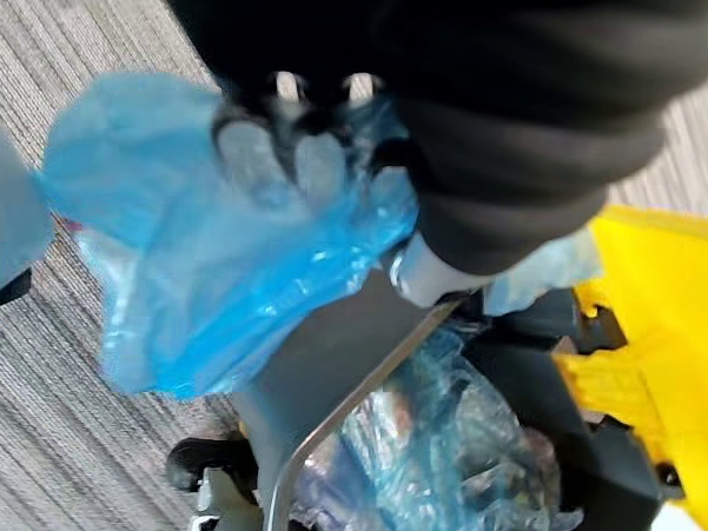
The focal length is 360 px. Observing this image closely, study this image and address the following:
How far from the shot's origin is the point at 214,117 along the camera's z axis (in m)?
0.090

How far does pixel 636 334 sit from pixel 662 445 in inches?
4.41

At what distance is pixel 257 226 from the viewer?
10.0cm

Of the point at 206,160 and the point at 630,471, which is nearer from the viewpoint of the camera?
the point at 206,160

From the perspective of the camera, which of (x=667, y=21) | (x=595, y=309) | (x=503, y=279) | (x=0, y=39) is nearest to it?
(x=667, y=21)

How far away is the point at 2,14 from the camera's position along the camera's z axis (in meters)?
0.439

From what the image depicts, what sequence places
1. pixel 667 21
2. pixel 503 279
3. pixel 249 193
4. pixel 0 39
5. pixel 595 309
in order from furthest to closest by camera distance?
1. pixel 0 39
2. pixel 595 309
3. pixel 503 279
4. pixel 249 193
5. pixel 667 21

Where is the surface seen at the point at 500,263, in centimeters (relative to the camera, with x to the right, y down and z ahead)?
(3.2, -0.1, 7.7)

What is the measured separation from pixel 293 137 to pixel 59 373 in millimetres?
539

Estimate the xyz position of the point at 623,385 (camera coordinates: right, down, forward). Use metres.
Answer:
(0.227, 0.101, 0.301)

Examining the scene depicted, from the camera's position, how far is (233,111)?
88mm

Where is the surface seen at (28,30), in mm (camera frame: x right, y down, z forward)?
(-409, -296, 451)

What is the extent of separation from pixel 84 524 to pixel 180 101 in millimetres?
600

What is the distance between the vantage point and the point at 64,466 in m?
0.453

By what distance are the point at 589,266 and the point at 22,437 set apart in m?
0.617

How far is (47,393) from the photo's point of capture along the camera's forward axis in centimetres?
44.9

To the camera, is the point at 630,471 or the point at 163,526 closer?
the point at 630,471

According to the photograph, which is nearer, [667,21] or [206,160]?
[667,21]

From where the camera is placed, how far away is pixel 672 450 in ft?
0.996

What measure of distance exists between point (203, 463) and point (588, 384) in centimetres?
48.1

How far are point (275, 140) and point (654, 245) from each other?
267mm

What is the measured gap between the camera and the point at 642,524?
1.067 feet

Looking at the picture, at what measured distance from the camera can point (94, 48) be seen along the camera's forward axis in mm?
481
